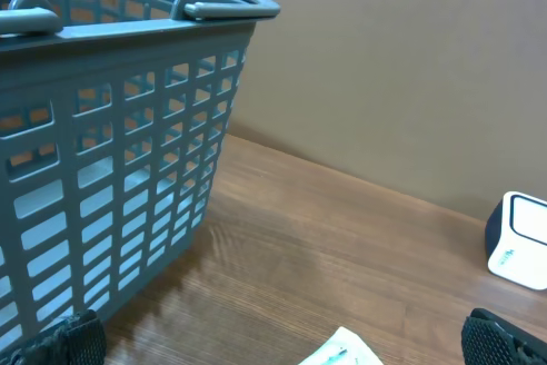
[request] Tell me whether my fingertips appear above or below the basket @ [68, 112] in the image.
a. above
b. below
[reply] b. below
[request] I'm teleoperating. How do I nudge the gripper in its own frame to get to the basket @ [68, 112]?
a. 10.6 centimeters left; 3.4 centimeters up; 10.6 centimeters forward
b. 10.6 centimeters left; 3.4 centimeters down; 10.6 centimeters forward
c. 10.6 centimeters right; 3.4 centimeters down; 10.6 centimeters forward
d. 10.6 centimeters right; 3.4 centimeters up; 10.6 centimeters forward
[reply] a. 10.6 centimeters left; 3.4 centimeters up; 10.6 centimeters forward
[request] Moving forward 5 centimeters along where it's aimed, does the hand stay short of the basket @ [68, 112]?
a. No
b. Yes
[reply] b. Yes
